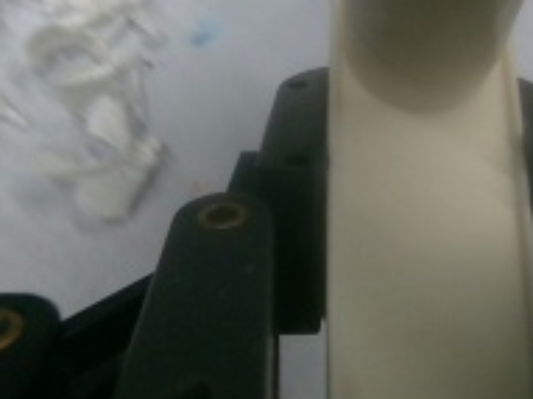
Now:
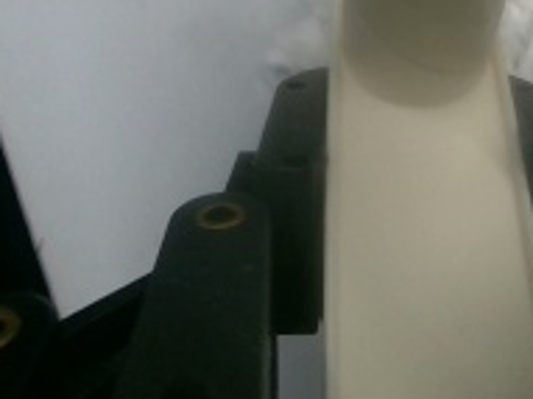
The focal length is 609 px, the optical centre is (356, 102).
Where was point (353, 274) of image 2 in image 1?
moved
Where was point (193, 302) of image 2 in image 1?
on the gripper
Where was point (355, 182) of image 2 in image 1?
moved
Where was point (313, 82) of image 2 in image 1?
on the gripper
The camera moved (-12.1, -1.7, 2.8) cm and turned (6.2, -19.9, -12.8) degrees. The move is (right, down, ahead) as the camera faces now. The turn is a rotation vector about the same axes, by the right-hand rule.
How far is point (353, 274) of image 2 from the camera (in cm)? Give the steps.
Same point in image 1: it moved, so can't triangulate
Depth ≈ 7.8 cm
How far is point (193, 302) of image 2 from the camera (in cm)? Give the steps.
Same point in image 1: it moves with the camera, so can't triangulate
Depth ≈ 5.8 cm
